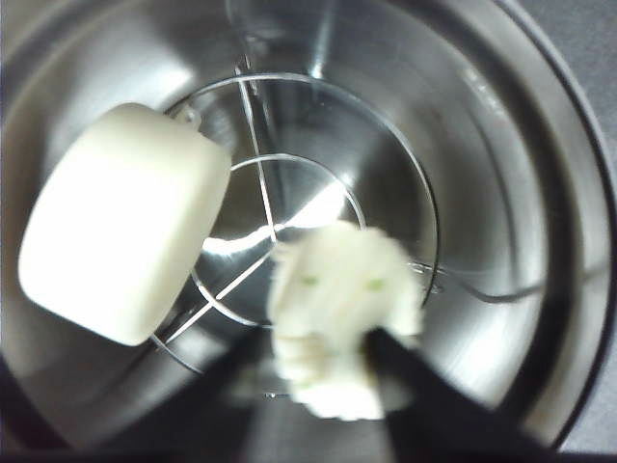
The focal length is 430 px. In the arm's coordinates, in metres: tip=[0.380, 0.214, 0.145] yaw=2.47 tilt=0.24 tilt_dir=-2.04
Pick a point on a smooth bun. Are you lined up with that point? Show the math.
Smooth bun: at (120, 222)
Where the gripper would land: (319, 334)
Gap right in the picture ≈ -0.045 m
Gap up in the picture ≈ 0.033 m
Picture right, in the arm's axes = (cos(yaw), sin(yaw)) = (cos(2.47), sin(2.47)) = (-0.783, 0.622)
Picture up, in the arm's axes = (-sin(yaw), cos(yaw)) = (-0.622, -0.783)
Move = gap right * picture right + gap up * picture up = -0.045 * (-0.783, 0.622) + 0.033 * (-0.622, -0.783) = (0.015, -0.054) m
Goal = tip + move = (0.380, 0.214) + (0.015, -0.054) = (0.395, 0.160) m
Length of the move = sqrt(0.015^2 + (-0.054)^2) = 0.056 m
Lined up (within 0.02 m)? 0.056 >= 0.02, so no
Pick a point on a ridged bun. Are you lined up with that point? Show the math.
Ridged bun: at (342, 319)
Where the gripper would land: (319, 334)
Gap right in the picture ≈ 0.006 m
Gap up in the picture ≈ 0.009 m
Picture right, in the arm's axes = (cos(yaw), sin(yaw)) = (cos(2.47), sin(2.47)) = (-0.783, 0.622)
Picture up, in the arm's axes = (-sin(yaw), cos(yaw)) = (-0.622, -0.783)
Move = gap right * picture right + gap up * picture up = 0.006 * (-0.783, 0.622) + 0.009 * (-0.622, -0.783) = (-0.010, -0.003) m
Goal = tip + move = (0.380, 0.214) + (-0.010, -0.003) = (0.370, 0.211) m
Length of the move = sqrt((-0.010)^2 + (-0.003)^2) = 0.010 m
Lined up (within 0.02 m)? 0.010 < 0.02, so yes
